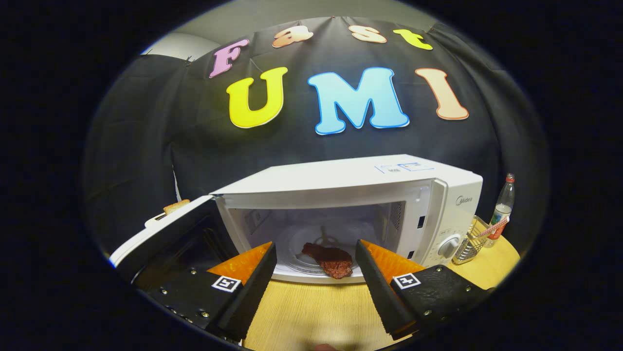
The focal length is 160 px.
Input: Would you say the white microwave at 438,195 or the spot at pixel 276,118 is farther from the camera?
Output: the spot at pixel 276,118
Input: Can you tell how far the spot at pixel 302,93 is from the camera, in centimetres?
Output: ~53.3cm
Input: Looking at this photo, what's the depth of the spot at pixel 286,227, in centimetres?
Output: ~42.9cm
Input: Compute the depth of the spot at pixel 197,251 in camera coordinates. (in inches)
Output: ~5.5in
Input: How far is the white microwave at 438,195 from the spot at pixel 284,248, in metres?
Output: ~0.329m
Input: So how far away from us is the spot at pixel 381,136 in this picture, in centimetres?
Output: ~51.1cm
